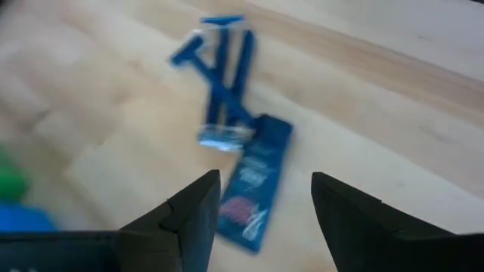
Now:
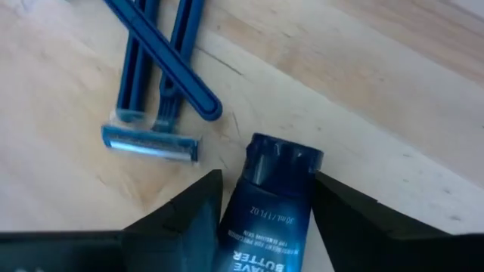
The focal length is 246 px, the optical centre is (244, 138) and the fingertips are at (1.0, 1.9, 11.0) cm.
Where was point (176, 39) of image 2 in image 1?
[233, 87]
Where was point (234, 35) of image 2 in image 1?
[266, 83]
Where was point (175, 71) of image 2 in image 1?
[232, 104]
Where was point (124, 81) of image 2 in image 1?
[207, 110]
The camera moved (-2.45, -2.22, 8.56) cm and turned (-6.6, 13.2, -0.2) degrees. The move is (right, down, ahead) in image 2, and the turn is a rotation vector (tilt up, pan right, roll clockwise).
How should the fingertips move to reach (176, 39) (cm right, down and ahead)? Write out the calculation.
In image 1: (233, 87)
Lens distortion: small
Corrected for the turn = (233, 87) rotated by (6.6, -13.2, 0.2) degrees = (173, 54)
Parallax in y = 54 − 39 = 15 px
Pixels from centre = 54 − 138 = -84 px
Depth = (focal length × move down − pixels from centre × move ahead) ÷ parallax = (246 × (-2.22) − (-84) × 8.56) ÷ 15 = (-546.12 − (-719.04)) ÷ 15 = 172.92 ÷ 15 = 11.5 cm
Right of the camera = (x − centre x) × depth ÷ focal length = (176 − 244) × 11.5 ÷ 246 = -3.2 cm
Down from the camera = (y − centre y) × depth ÷ focal length = (39 − 138) × 11.5 ÷ 246 = -4.6 cm
Offset = (right, down, depth) − fingertips = (-3.2, -4.6, 11.5) − (1.0, 1.9, 11.0) = (-4.2, -6.5, 0.5) cm
Between the fingers? no
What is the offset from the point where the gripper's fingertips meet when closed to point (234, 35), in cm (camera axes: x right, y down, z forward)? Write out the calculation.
In image 1: (266, 83)
Lens distortion: small
Corrected for the turn = (266, 83) rotated by (6.6, -13.2, 0.2) degrees = (209, 52)
Parallax in x = 209 − 234 = -25 px
Pixels from centre = 209 − 244 = -35 px
Depth = (focal length × move right − pixels from centre × move ahead) ÷ parallax = (246 × (-2.45) − (-35) × 8.56) ÷ (-25) = (-602.7 − (-299.6)) ÷ (-25) = -303.1 ÷ (-25) = 12.1 cm
Right of the camera = (x − centre x) × depth ÷ focal length = (234 − 244) × 12.1 ÷ 246 = -0.5 cm
Down from the camera = (y − centre y) × depth ÷ focal length = (35 − 138) × 12.1 ÷ 246 = -5.1 cm
Offset = (right, down, depth) − fingertips = (-0.5, -5.1, 12.1) − (1.0, 1.9, 11.0) = (-1.5, -7.0, 1.1) cm
Between the fingers? no
